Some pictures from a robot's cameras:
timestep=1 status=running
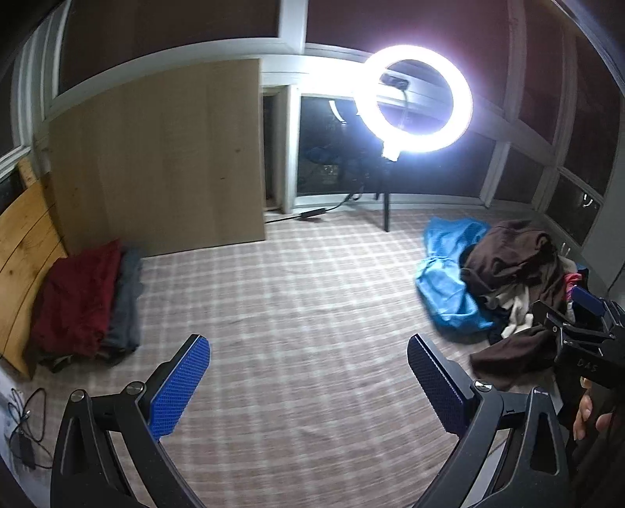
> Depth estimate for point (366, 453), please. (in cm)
From where the picture was taken, point (366, 453) is about 22.5 cm away.
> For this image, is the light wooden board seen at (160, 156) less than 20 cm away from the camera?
no
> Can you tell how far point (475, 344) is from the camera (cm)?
Measured from the camera, point (475, 344) is 35.7 cm away.
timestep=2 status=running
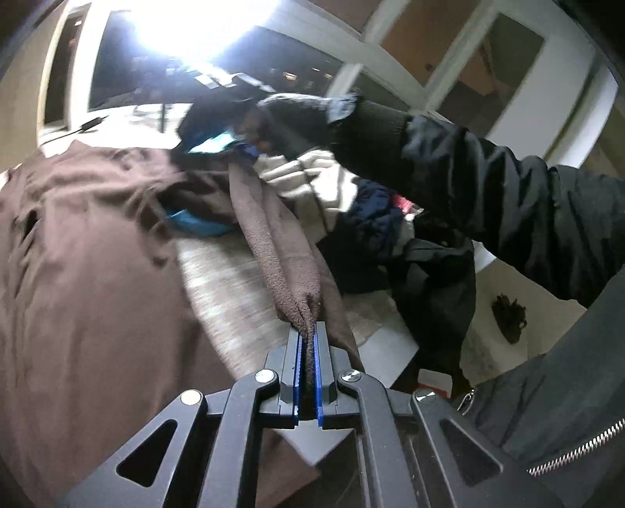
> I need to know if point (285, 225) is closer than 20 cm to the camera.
yes
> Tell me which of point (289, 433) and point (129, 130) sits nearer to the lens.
Of point (289, 433) and point (129, 130), the camera is closer to point (289, 433).
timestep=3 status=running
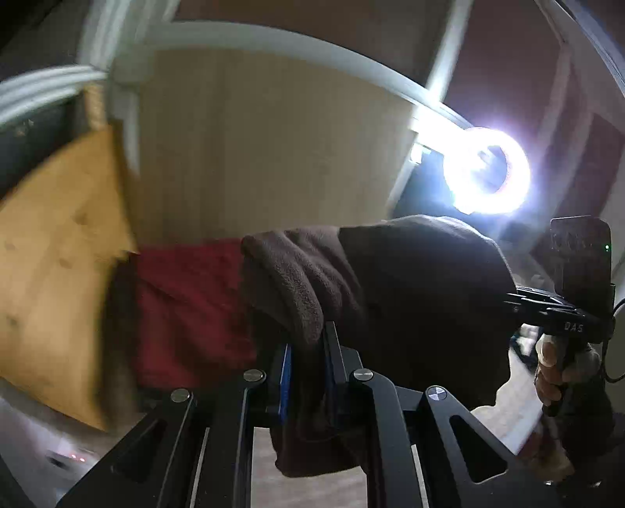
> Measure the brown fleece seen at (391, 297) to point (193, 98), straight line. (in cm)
A string stretched from the brown fleece seen at (391, 297) to point (193, 98) would measure 45.0 cm.
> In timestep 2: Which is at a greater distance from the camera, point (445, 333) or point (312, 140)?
Between point (445, 333) and point (312, 140), the greater distance from the camera belongs to point (445, 333).
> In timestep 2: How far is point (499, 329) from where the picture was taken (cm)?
Along the camera's viewing axis, point (499, 329) is 80.4 cm out.
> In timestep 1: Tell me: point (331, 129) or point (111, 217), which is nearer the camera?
Between point (331, 129) and point (111, 217), the one closer to the camera is point (111, 217).
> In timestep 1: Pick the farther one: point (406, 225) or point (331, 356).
In terms of distance to the camera, between point (406, 225) and point (331, 356) the larger belongs to point (406, 225).
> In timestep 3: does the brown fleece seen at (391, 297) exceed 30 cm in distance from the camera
no
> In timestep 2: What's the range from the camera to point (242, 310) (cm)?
The distance from the camera to point (242, 310) comes out to 23.5 cm.
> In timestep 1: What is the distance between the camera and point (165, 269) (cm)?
The distance between the lens and point (165, 269) is 45.2 cm.
